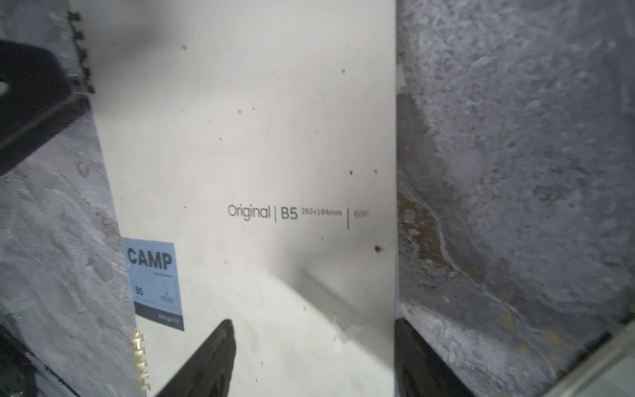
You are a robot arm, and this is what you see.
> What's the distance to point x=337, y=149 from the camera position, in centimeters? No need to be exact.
It's 10 centimeters away.
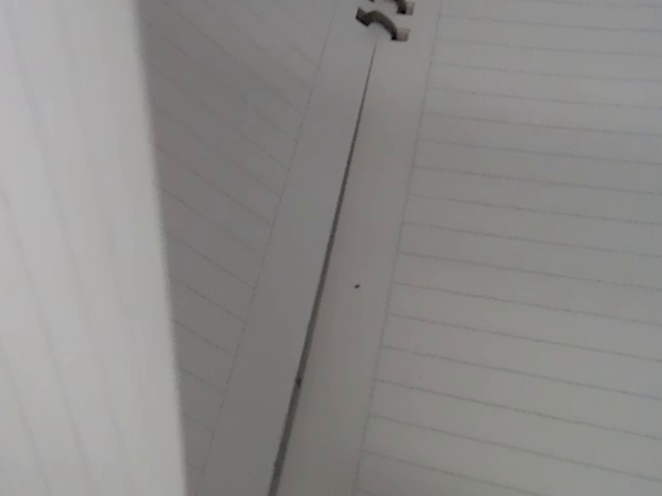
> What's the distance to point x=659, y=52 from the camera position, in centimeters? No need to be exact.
It's 22 centimeters away.
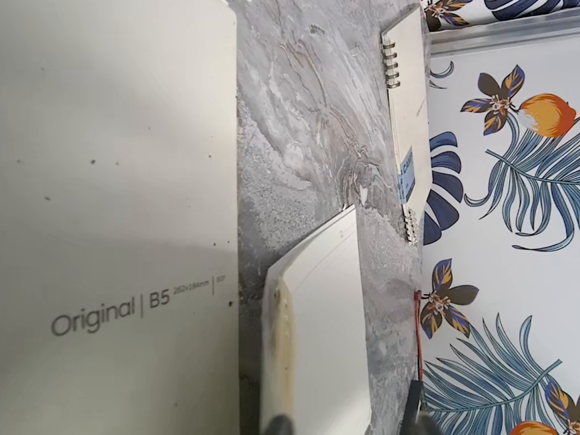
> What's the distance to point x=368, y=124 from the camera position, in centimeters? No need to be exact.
It's 37 centimeters away.
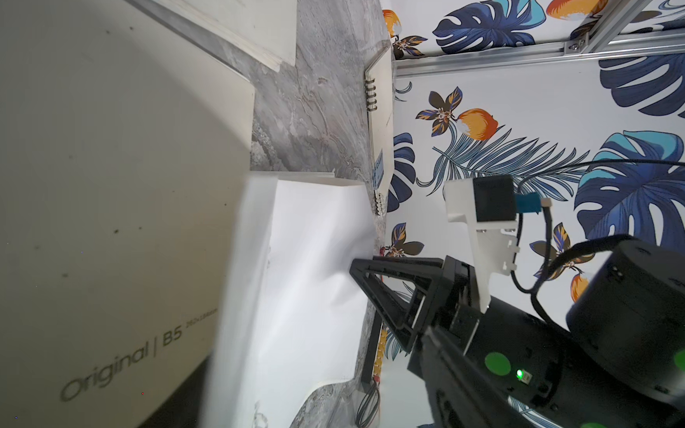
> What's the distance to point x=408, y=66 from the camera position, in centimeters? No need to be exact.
It's 67 centimeters away.
